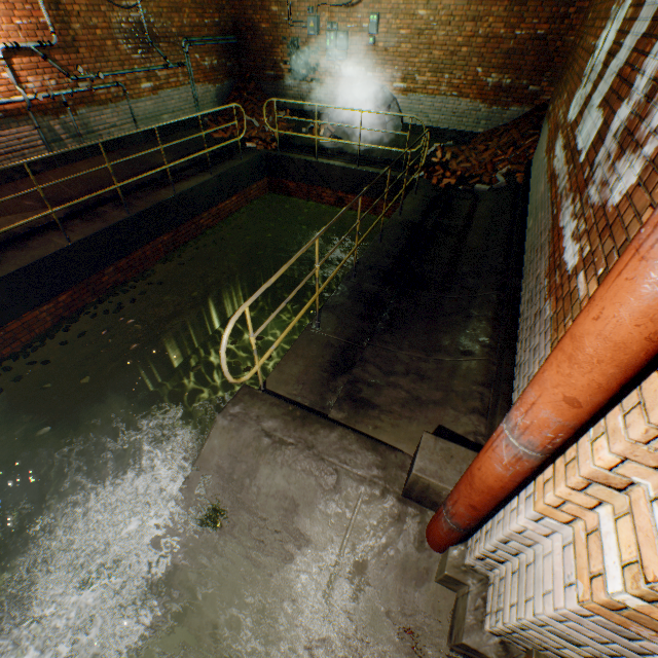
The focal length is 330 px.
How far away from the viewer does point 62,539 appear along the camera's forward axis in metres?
6.60

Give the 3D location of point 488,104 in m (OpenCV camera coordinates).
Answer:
(4.19, -5.89, 8.62)

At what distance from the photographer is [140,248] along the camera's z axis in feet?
22.9

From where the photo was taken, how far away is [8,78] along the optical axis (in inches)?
238

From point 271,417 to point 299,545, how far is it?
103 cm

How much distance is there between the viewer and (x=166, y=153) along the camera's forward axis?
8672 millimetres

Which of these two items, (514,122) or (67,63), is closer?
(67,63)

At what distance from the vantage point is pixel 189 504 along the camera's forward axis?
9.09 ft

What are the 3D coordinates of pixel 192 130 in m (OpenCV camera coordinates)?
(-4.00, -5.84, 9.66)

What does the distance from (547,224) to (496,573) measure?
340 centimetres

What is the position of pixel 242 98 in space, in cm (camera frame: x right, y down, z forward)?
(-283, -751, 1071)

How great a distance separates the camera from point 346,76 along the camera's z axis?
9.61 m

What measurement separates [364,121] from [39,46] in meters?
7.65

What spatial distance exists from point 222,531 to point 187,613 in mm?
518

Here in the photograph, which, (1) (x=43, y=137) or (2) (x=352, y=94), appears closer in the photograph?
(1) (x=43, y=137)

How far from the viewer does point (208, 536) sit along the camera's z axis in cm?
262

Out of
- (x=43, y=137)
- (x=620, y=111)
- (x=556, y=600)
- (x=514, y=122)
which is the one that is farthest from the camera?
(x=514, y=122)

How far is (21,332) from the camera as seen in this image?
18.1 ft

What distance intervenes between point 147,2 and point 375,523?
37.7 ft

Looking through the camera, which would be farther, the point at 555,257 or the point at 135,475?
the point at 135,475

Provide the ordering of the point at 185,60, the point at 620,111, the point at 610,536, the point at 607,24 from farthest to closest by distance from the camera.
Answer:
the point at 185,60, the point at 607,24, the point at 620,111, the point at 610,536

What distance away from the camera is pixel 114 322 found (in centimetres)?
703

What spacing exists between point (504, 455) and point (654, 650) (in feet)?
2.60
